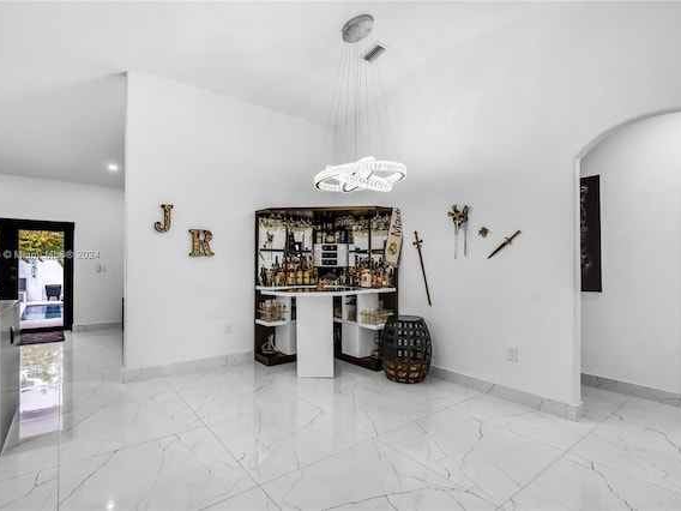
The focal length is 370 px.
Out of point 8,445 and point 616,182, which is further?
point 616,182

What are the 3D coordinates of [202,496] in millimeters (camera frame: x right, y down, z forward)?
(-715, 1238, 1901)

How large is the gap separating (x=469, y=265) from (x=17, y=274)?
781 cm

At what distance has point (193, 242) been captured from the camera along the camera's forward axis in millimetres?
4104

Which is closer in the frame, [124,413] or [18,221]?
[124,413]

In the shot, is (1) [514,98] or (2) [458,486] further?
(1) [514,98]

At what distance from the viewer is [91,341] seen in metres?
6.00

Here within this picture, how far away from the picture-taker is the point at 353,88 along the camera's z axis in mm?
4315

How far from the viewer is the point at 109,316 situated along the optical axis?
24.4 feet

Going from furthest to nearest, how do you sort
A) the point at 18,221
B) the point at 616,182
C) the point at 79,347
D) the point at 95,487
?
the point at 18,221
the point at 79,347
the point at 616,182
the point at 95,487

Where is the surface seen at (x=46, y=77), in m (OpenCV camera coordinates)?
(-3.02, -1.82, 3.74)

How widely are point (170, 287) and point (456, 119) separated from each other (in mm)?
3441

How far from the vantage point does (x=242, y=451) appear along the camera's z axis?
2349 millimetres

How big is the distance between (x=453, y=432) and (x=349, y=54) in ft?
11.3

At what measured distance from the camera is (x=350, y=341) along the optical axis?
4419mm

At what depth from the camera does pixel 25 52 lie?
3.32 meters

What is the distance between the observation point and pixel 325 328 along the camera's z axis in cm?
392

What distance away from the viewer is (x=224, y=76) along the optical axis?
3.96 m

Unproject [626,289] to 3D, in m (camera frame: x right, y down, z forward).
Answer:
(2.67, 0.32, 3.57)

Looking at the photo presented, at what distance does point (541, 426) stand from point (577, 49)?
2.86 meters

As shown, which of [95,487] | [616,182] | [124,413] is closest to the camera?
[95,487]

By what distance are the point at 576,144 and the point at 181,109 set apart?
3806 mm

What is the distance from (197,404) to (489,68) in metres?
3.96
